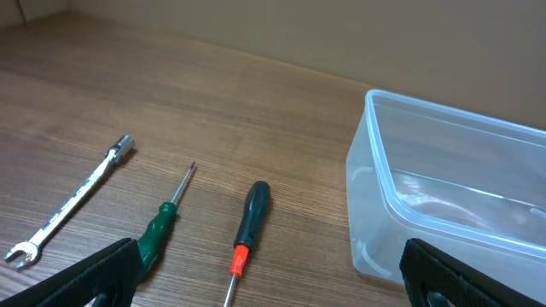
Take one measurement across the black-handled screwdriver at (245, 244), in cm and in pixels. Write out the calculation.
Physical span ≈ 1.8 cm
Opposite edges: (234, 241), (254, 247)
Span in pixels = √((254 − 234)² + (247 − 241)²) = 21 px
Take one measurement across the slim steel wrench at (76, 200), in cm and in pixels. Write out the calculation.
Physical span ≈ 13.6 cm
Opposite edges: (25, 253), (134, 141)
Span in pixels = √((134 − 25)² + (253 − 141)²) = 156 px
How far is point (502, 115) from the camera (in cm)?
57.0
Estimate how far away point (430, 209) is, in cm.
32.3
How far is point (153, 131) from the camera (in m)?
0.337
